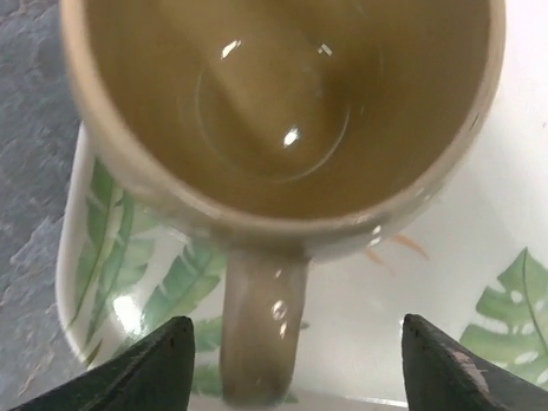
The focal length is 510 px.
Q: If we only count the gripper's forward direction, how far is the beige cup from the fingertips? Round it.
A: 8 cm
